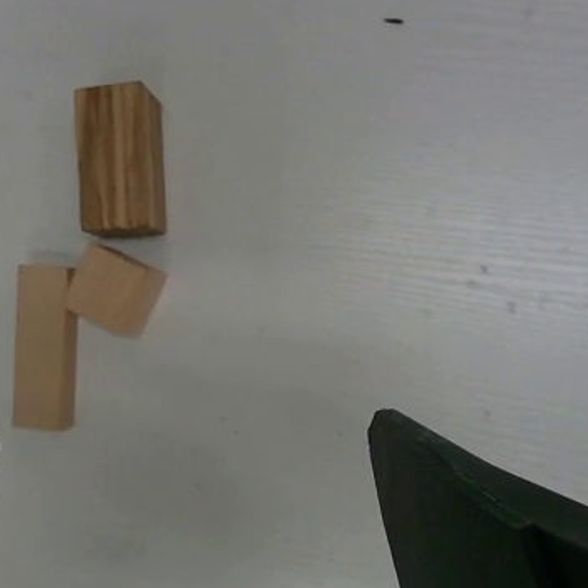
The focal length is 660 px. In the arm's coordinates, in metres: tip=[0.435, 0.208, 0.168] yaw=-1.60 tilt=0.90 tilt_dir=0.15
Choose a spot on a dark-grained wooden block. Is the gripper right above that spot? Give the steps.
Dark-grained wooden block: pixel (118, 117)
Spot straight below the gripper: (265, 386)
Gap right in the picture ~ -0.054 m
Gap up in the picture ~ 0.112 m
Picture right, in the arm's axes = (cos(yaw), sin(yaw)) = (cos(-1.60), sin(-1.60)) = (-0.029, -1.000)
Picture up, in the arm's axes = (-sin(yaw), cos(yaw)) = (1.000, -0.029)
Move = gap right * picture right + gap up * picture up = -0.054 * (-0.029, -1.000) + 0.112 * (1.000, -0.029) = (0.114, 0.051) m
Goal = tip + move = (0.435, 0.208) + (0.114, 0.051) = (0.549, 0.259) m
Length of the move = sqrt(0.114**2 + 0.051**2) = 0.125 m
Lined up (within 0.02 m)? 0.125 >= 0.02, so no
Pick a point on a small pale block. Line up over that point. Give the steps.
Small pale block: pixel (113, 291)
Spot straight below the gripper: (265, 386)
Gap right in the picture ~ -0.058 m
Gap up in the picture ~ 0.041 m
Picture right, in the arm's axes = (cos(yaw), sin(yaw)) = (cos(-1.60), sin(-1.60)) = (-0.029, -1.000)
Picture up, in the arm's axes = (-sin(yaw), cos(yaw)) = (1.000, -0.029)
Move = gap right * picture right + gap up * picture up = -0.058 * (-0.029, -1.000) + 0.041 * (1.000, -0.029) = (0.043, 0.057) m
Goal = tip + move = (0.435, 0.208) + (0.043, 0.057) = (0.478, 0.265) m
Length of the move = sqrt(0.043**2 + 0.057**2) = 0.071 m
Lined up before the move (within 0.02 m)? 0.071 >= 0.02, so no
